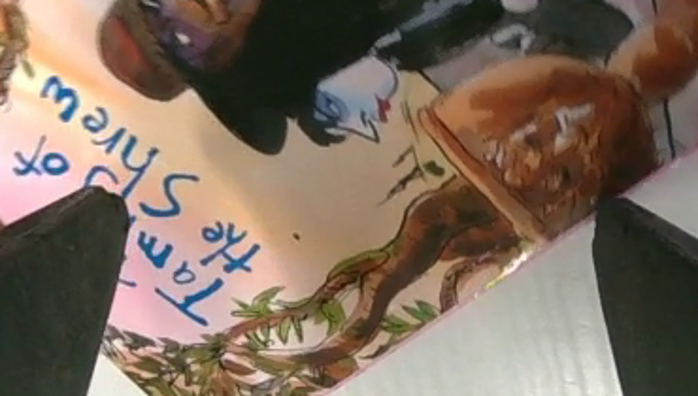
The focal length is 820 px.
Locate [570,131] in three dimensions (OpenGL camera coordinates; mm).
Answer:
(38, 11, -137)

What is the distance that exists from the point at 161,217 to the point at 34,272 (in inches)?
2.13

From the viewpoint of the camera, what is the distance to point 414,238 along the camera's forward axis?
0.156 m

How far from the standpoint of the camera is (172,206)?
168 millimetres

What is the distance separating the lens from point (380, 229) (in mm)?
157

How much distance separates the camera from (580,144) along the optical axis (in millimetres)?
138

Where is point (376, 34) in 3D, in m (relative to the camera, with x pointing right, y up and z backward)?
(0.005, 0.028, -0.140)

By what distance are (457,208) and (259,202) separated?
0.040 meters

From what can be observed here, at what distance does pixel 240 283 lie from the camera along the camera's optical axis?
0.173 m

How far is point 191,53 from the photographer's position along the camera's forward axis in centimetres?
15.2

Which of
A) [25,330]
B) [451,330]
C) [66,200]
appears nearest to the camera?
[25,330]

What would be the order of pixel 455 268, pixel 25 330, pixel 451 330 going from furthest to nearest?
pixel 451 330 → pixel 455 268 → pixel 25 330

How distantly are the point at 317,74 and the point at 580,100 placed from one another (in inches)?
1.81

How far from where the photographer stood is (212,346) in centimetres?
18.3

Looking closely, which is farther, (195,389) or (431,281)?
(195,389)

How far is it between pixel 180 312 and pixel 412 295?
0.168 feet

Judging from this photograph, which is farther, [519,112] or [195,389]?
[195,389]

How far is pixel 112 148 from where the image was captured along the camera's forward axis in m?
0.165

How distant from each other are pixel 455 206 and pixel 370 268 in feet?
0.076

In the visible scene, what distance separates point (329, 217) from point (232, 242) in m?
0.022

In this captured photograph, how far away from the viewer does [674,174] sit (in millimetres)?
147

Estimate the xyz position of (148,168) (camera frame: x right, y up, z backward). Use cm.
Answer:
(-4.0, 0.6, -16.5)
